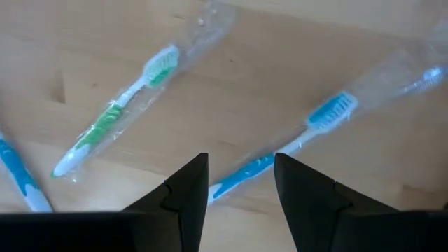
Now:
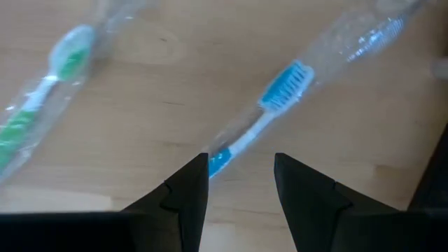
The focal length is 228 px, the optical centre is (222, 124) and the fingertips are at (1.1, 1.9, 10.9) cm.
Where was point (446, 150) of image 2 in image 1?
out of view
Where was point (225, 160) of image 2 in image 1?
[270, 163]
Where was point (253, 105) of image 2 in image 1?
[299, 123]
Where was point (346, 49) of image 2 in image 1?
[392, 85]
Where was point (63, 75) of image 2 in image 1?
[153, 83]
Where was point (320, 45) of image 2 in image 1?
[368, 79]
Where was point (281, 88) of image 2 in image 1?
[327, 112]
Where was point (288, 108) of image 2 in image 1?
[330, 129]
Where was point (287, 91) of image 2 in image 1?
[331, 115]
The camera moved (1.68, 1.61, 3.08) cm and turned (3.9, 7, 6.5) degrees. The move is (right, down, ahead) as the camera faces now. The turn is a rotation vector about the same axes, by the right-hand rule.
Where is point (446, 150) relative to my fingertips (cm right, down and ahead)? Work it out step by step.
In image 1: out of view, so can't triangulate
Depth by eye ≈ 13.2 cm
Right of the camera ≈ 13.1 cm
Down from the camera ≈ 1.6 cm
Offset = (right, down, depth) - fingertips = (13.1, 1.6, 13.2) - (1.1, 1.9, 10.9) = (12.0, -0.3, 2.3) cm
If I closed now, would that point be between the fingertips? no
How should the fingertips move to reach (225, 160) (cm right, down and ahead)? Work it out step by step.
In image 1: (270, 163)
Lens distortion: small
Corrected for the turn = (270, 163) rotated by (-3.9, -7, -6.5) degrees = (247, 174)
Disparity in x = 247 - 225 = 22 px
Pixels from centre = 247 - 222 = 25 px
Depth = (focal length × move right - pixels from centre × move ahead) / disparity = (228 × 1.68 - 25 × 3.08) / 22 = (383.04 - 77) / 22 = 306.04 / 22 = 13.9 cm
Right of the camera = (x - centre x) × depth / focal length = (225 - 222) × 13.9 / 228 = 0.2 cm
Down from the camera = (y - centre y) × depth / focal length = (160 - 124) × 13.9 / 228 = 2.2 cm
Offset = (right, down, depth) - fingertips = (0.2, 2.2, 13.9) - (1.1, 1.9, 10.9) = (-0.9, 0.3, 3.0) cm
If I closed now, would that point be between the fingertips? no
